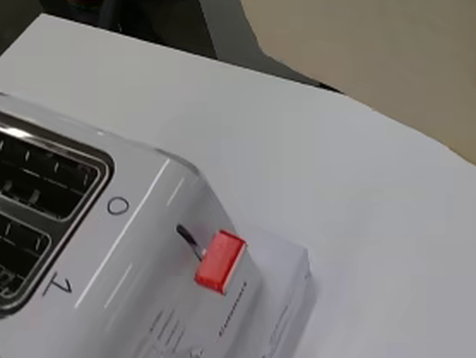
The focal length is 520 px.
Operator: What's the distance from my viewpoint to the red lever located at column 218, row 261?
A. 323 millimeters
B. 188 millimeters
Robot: A
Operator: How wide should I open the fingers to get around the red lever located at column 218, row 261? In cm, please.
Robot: 2.0 centimeters
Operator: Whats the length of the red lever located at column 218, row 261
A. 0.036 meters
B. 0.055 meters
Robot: A
